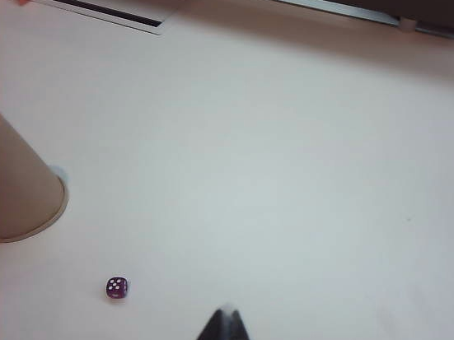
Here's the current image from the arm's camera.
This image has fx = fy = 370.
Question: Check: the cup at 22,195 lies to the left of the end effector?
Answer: yes

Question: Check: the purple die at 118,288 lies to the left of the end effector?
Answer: yes

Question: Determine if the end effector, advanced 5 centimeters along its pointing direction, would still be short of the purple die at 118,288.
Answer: yes

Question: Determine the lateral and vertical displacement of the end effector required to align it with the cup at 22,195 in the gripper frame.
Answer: In the end effector's frame, pointing the fingers straight at the cup at 22,195 calls for a shift of 179 millimeters to the left and 90 millimeters down.

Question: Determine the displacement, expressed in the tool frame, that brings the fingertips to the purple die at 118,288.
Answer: Go 99 millimeters to the left, 139 millimeters down and 123 millimeters forward.

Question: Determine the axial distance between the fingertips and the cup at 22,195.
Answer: Estimated 170 millimeters.

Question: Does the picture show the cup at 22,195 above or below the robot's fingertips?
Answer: The cup at 22,195 appears above the robot's fingertips in the picture.

